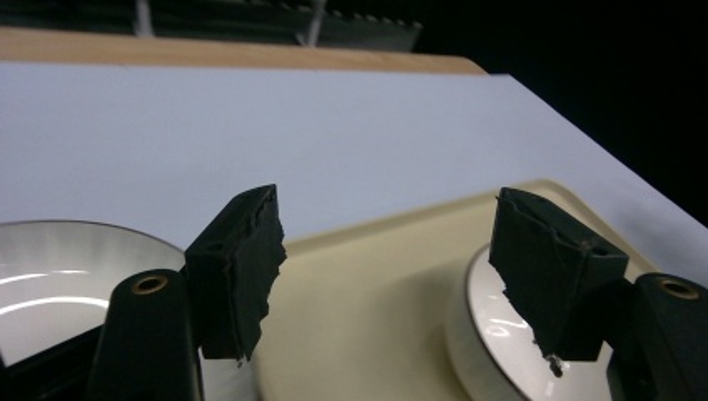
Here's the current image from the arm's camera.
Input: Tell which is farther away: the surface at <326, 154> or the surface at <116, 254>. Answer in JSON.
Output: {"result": "surface at <326, 154>"}
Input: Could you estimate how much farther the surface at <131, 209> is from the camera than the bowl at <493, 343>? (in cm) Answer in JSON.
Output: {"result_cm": 4.9}
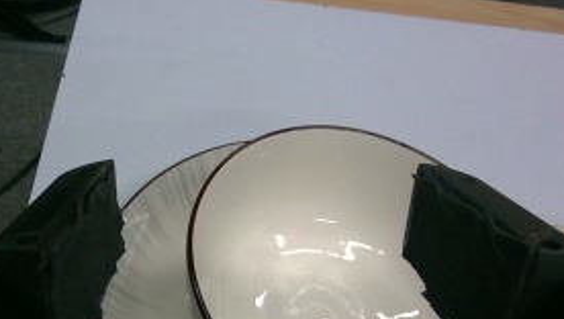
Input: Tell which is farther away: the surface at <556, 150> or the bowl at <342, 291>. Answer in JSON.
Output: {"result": "surface at <556, 150>"}
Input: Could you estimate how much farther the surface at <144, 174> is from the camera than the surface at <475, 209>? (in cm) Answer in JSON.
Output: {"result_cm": 14.7}
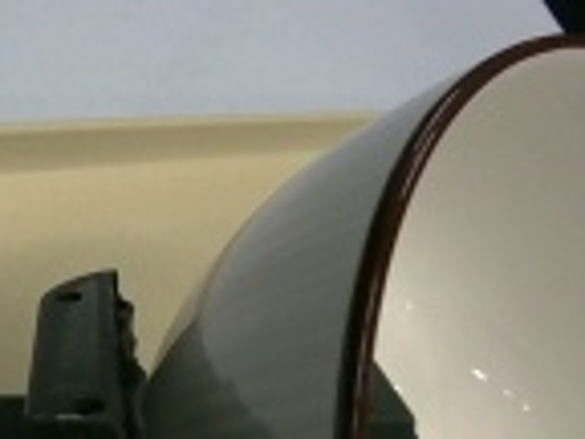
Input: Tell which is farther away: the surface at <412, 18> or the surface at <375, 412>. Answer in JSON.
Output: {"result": "surface at <412, 18>"}
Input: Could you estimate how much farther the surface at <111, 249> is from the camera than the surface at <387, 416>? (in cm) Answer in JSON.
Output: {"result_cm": 14.3}
